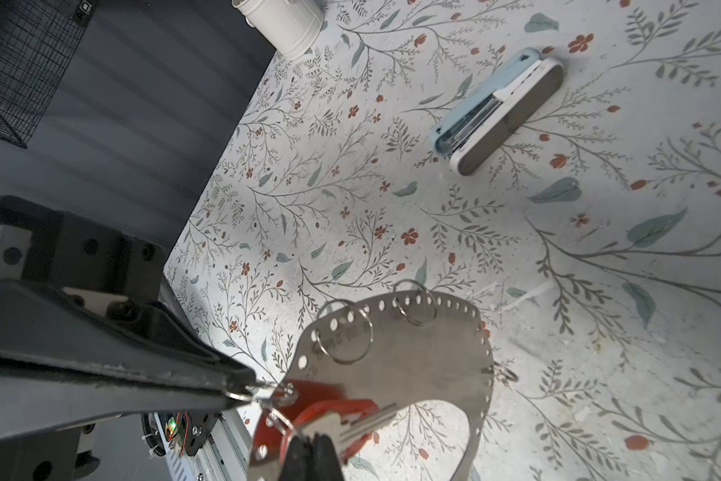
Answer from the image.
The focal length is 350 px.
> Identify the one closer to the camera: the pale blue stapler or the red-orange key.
The red-orange key.
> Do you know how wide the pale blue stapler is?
About 1.9 in.
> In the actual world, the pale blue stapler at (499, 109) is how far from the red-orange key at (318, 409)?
About 11.2 in.
